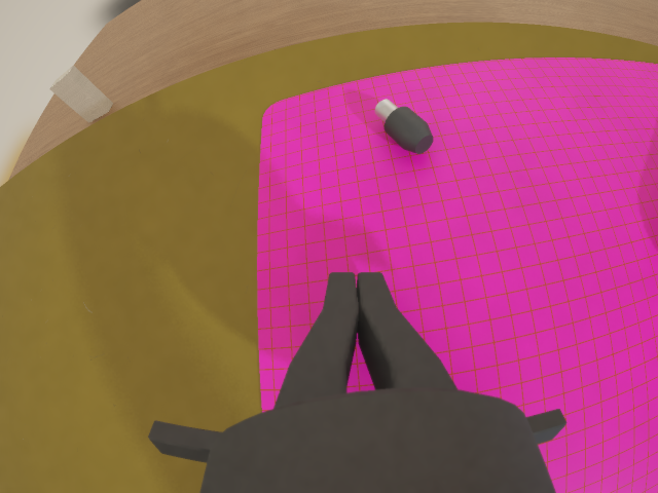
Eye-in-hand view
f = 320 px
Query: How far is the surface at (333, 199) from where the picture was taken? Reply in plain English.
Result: That's 14.9 cm.
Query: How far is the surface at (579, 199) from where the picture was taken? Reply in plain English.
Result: That's 11.5 cm.
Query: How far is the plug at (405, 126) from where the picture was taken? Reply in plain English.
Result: That's 13.4 cm.
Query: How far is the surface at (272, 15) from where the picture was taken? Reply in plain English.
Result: That's 155.3 cm.
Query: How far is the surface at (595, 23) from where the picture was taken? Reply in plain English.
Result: That's 95.6 cm.
